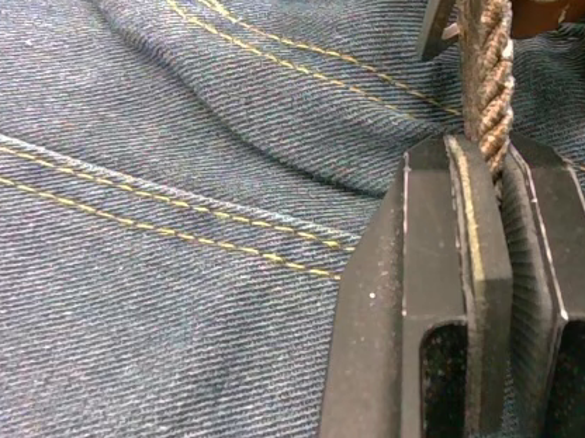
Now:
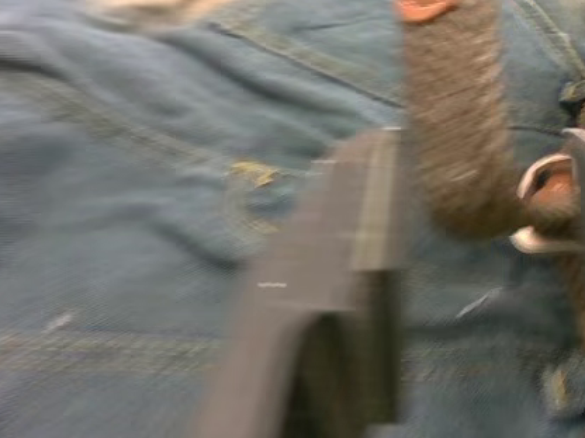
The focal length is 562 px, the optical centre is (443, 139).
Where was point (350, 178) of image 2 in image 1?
moved
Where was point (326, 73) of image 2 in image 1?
out of view
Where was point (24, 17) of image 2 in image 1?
out of view
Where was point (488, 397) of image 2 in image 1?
hidden
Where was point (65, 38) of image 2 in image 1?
out of view
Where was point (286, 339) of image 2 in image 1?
on the gripper
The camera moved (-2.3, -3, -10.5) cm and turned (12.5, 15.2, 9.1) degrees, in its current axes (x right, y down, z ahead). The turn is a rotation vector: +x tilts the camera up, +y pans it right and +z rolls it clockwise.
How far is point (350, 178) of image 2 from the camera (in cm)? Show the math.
Same point in image 1: it moved, so can't triangulate
Depth ≈ 7.7 cm
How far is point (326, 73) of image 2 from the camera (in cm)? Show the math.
Same point in image 1: out of view, so can't triangulate
Depth ≈ 30.4 cm
